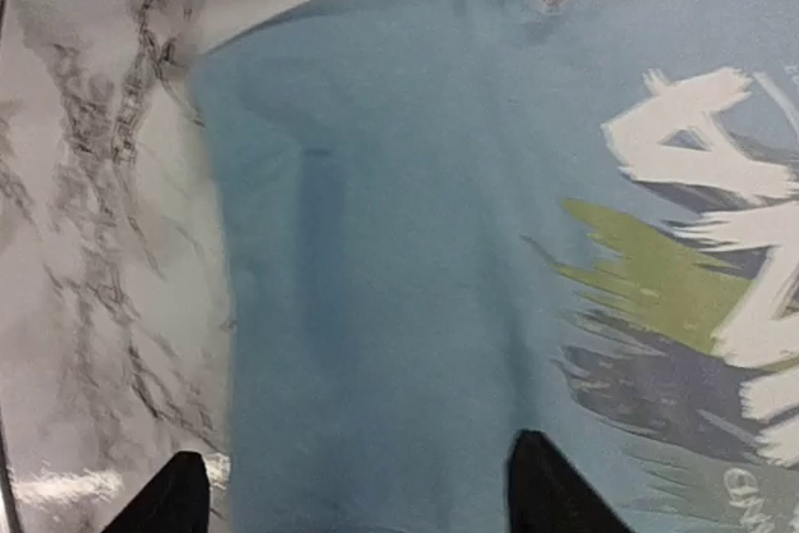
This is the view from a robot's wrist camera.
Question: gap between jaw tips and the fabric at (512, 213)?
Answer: 14.0 cm

